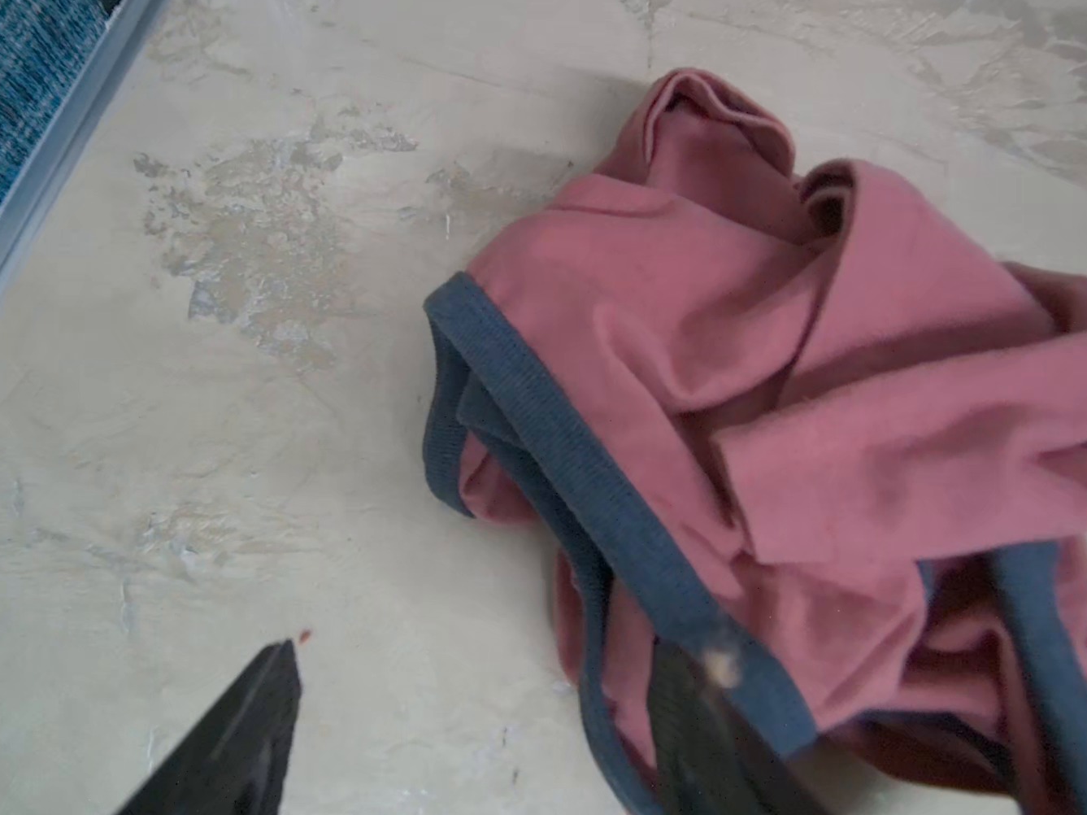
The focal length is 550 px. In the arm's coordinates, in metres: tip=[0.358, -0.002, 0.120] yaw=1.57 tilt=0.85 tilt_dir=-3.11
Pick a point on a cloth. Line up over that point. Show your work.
Cloth: at (790, 407)
Going straight down, the gripper lands at: (477, 639)
Error right in the image ≈ 0.074 m
Error up in the image ≈ 0.050 m
Image right, in the arm's axes = (cos(yaw), sin(yaw)) = (cos(1.57), sin(1.57)) = (0.001, 1.000)
Image up, in the arm's axes = (-sin(yaw), cos(yaw)) = (-1.000, 0.001)
Move = error right × image right + error up × image up = 0.074 × (0.001, 1.000) + 0.050 × (-1.000, 0.001) = (-0.050, 0.074) m
Goal = tip + move = (0.358, -0.002) + (-0.050, 0.074) = (0.308, 0.072) m
Length of the move = √((-0.050)² + 0.074²) = 0.089 m
Lined up already (within 0.02 m)? 0.089 ≥ 0.02, so no
